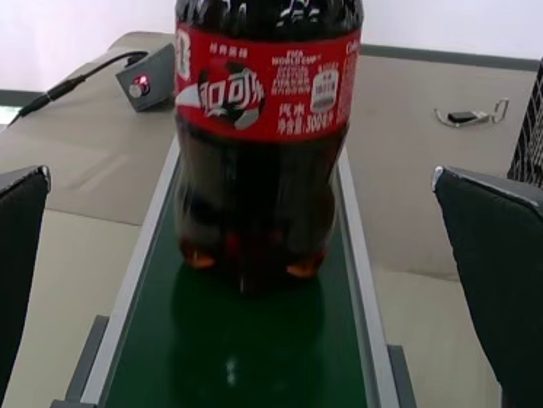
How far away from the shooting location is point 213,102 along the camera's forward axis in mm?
187

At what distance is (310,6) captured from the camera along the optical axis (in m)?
0.174

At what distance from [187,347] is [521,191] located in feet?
0.458

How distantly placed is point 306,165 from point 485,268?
0.362ft

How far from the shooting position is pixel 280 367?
196mm

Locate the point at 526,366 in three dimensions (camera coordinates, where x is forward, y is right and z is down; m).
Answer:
(0.083, 0.033, 0.021)

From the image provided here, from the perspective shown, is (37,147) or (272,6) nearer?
(272,6)

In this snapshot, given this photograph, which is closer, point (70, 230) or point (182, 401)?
point (182, 401)

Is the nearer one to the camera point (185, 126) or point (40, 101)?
point (185, 126)

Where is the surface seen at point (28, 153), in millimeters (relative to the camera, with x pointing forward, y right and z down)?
(450, -199, -41)

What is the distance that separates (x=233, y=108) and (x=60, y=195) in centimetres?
25.6

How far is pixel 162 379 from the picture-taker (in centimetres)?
18.7

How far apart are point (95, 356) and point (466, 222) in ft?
0.467

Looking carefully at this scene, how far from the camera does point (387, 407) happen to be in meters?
0.186

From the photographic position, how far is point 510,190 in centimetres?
8.8

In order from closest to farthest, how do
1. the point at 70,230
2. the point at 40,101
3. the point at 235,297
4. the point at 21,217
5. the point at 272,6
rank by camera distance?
the point at 21,217, the point at 272,6, the point at 235,297, the point at 70,230, the point at 40,101

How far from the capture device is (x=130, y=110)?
52.9 cm

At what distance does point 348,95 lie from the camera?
0.198 meters

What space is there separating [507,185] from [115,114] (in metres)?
0.474

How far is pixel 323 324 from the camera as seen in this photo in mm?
214

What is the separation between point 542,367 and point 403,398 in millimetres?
117

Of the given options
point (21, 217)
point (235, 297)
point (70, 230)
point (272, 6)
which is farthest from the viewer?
point (70, 230)

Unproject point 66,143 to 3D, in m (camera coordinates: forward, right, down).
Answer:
(0.468, -0.173, -0.051)
